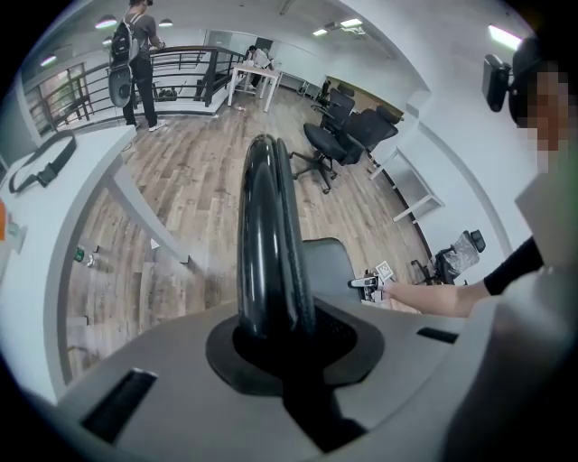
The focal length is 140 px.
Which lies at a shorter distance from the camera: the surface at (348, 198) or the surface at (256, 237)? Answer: It looks like the surface at (256, 237) is nearer.
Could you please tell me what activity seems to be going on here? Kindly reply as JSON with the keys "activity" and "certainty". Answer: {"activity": "a person is holding out a hand-held device with a square black-and-white marker on it", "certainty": "low, as the purpose is not clear from the photo"}
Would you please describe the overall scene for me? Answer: This is a wide, fisheye view of a bright indoor room with white walls and a wood-look floor. There are white tables, dark office chairs and a dark railing, with a few people further back. A person's arm reaches in from the right, and a shiny black curved object stands in the foreground.
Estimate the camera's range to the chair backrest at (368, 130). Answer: Roughly 1.13 meters.
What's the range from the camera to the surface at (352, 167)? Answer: Approximately 2.18 meters.
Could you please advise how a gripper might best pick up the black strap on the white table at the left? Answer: Pinch it gently by the webbing.
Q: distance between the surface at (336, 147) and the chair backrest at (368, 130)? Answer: The distance is about 0.50 meters.
